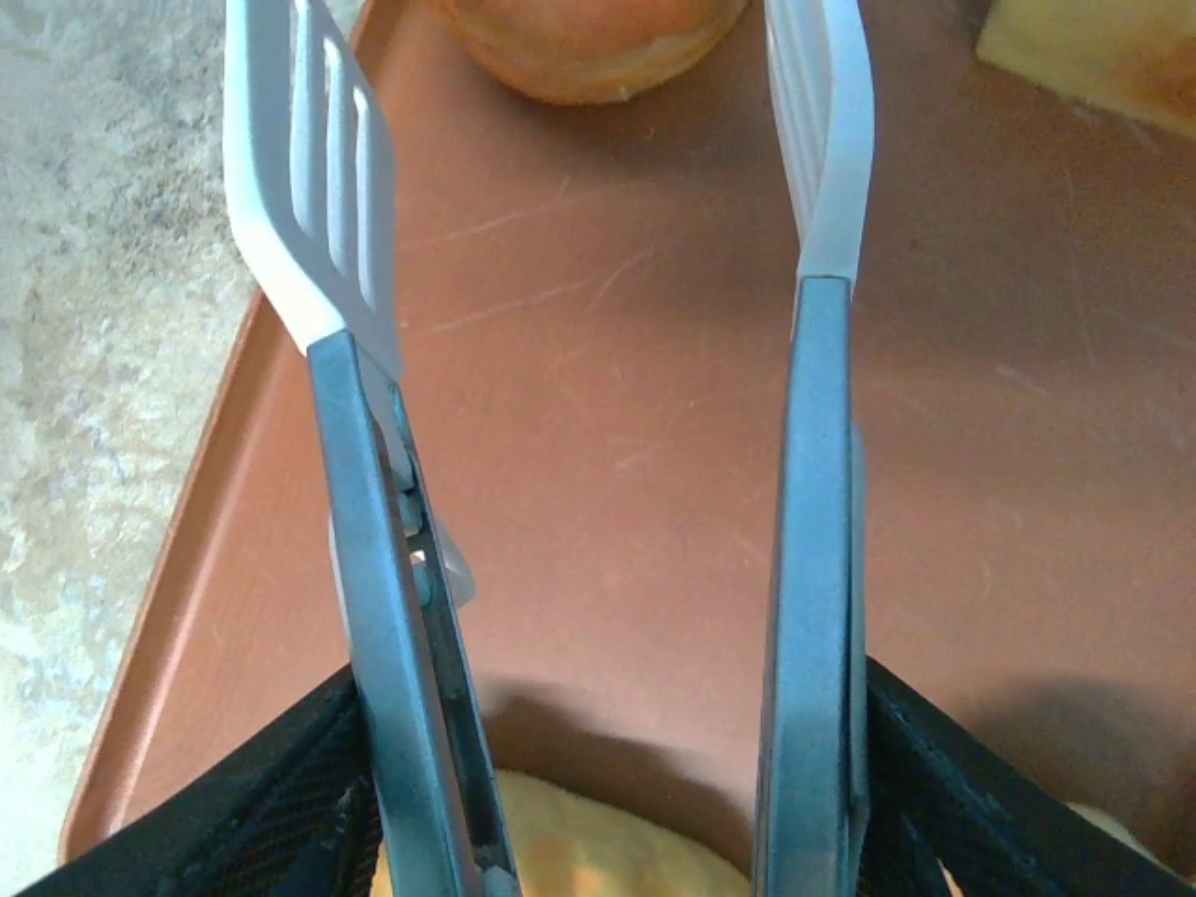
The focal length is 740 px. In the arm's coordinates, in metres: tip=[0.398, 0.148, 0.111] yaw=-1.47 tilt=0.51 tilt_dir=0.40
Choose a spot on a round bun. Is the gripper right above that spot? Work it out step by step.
Round bun: pixel (583, 38)
Where the gripper would land: (673, 569)
Offset right in the picture: about -0.017 m
Offset up in the picture: about 0.127 m
Picture right, in the arm's axes = (cos(yaw), sin(yaw)) = (cos(-1.47), sin(-1.47)) = (0.101, -0.995)
Picture up, in the arm's axes = (-sin(yaw), cos(yaw)) = (0.995, 0.101)
Move = offset right * picture right + offset up * picture up = -0.017 * (0.101, -0.995) + 0.127 * (0.995, 0.101) = (0.125, 0.030) m
New position = tip + move = (0.398, 0.148) + (0.125, 0.030) = (0.523, 0.178) m
Length of the move = sqrt(0.125^2 + 0.030^2) = 0.129 m
Lined up (within 0.02 m)? 0.129 >= 0.02, so no
